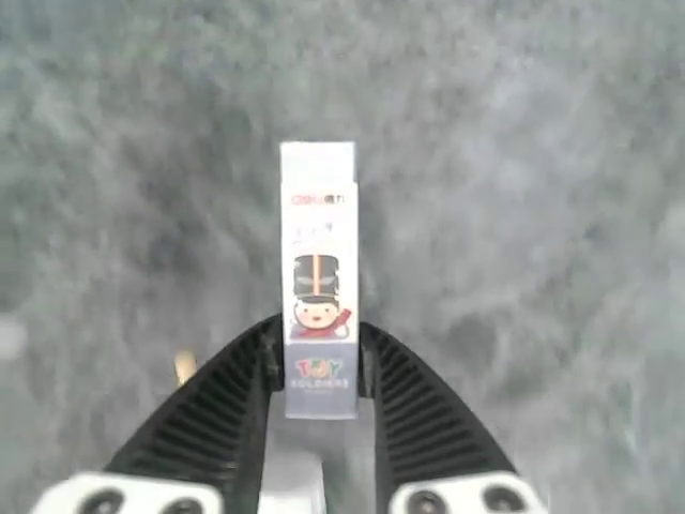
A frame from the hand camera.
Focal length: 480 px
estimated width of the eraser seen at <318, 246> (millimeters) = 18
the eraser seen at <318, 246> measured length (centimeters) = 6.7
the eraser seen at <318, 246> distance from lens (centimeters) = 11.2
